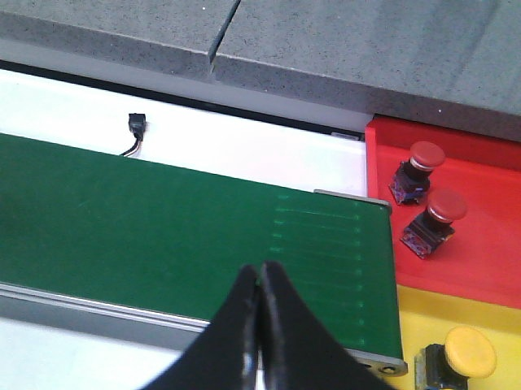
Which lateral side of the red button near (426, 153), as seen in the photo, are the fingertips on?
Answer:
left
Looking across the image horizontally, which side of the red tray near (476, 266) are the gripper fingers on?
Answer:
left
Is 20cm of forward travel enough to carry the fingertips beyond the point where they line up with the red button near (426, 153)? Return a boolean.
Answer:
false
For moving the yellow button near (469, 351) to the red button near (426, 153), state the direction in the image: up or down.
Answer:
up
Is the tool center point of the end effector to the right of the yellow tray near (429, 314)? Return a boolean.
Answer:
false
